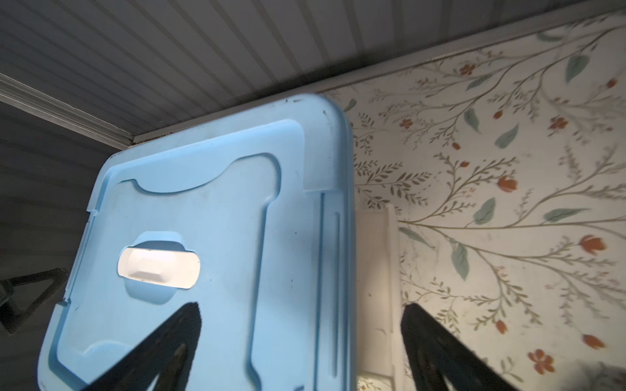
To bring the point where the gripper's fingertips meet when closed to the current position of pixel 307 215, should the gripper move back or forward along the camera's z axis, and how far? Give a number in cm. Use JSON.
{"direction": "forward", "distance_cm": 3.7}

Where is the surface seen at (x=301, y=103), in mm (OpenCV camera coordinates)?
(0, -56, 151)

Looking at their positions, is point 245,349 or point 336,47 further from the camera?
point 336,47

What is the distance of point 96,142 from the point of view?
67.4 centimetres

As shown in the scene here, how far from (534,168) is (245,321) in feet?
0.985

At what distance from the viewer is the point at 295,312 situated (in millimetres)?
119

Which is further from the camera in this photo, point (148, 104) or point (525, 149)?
point (148, 104)

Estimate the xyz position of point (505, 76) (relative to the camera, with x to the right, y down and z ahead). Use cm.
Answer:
(23.9, -12.5, 25.6)

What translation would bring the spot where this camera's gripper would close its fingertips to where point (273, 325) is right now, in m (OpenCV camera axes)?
(-0.015, 0.021, 0.029)

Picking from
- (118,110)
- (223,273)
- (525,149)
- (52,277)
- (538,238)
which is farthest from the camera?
(118,110)

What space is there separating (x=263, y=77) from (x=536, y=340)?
49.3 cm

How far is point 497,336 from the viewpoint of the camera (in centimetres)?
20.3

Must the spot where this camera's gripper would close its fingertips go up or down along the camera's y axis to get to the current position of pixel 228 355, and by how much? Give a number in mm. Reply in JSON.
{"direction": "down", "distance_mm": 40}

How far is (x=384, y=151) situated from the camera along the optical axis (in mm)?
301

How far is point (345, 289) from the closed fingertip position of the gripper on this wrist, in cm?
3.0

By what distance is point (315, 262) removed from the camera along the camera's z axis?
12.0 cm

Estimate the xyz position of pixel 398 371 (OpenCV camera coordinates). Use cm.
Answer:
(5.0, 8.8, 11.3)

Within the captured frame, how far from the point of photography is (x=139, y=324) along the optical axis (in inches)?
6.69

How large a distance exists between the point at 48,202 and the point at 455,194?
0.905 m

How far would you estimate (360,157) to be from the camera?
0.315 m

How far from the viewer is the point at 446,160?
0.859ft

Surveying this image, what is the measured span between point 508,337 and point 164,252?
1.018 feet

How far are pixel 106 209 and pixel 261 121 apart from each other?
0.224 m

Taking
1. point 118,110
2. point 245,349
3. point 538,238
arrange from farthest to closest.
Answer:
point 118,110 → point 538,238 → point 245,349

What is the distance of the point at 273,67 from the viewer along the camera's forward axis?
0.403 meters

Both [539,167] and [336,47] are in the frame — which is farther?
[336,47]

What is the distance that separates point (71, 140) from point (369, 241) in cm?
86.4
